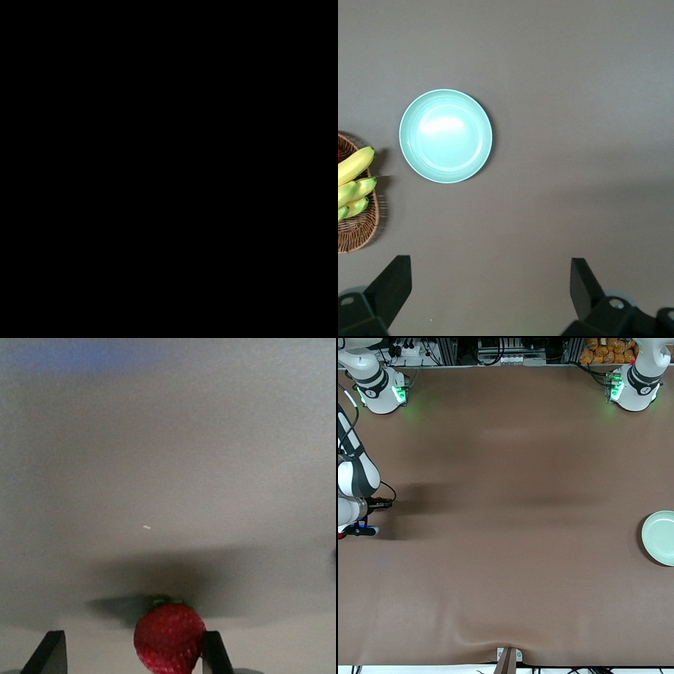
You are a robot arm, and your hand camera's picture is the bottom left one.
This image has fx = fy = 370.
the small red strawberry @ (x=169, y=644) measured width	3.1 centimeters.
